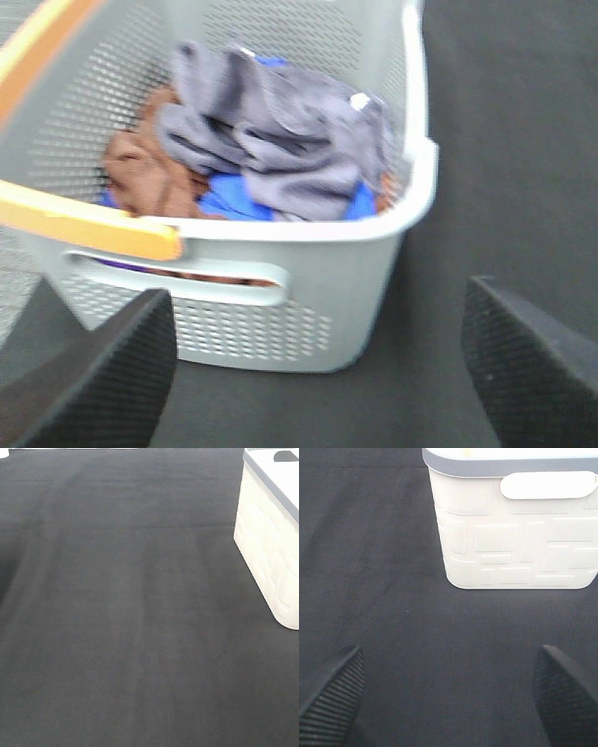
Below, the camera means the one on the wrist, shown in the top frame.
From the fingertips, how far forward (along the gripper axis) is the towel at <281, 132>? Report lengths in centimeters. 27.4
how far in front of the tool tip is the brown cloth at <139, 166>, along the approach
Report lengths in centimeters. 28.7
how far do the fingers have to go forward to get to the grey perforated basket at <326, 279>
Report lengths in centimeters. 12.6
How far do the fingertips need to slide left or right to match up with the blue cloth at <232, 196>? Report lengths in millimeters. left 68
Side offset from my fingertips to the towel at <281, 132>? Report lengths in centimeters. left 2.1
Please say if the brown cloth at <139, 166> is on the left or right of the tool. left
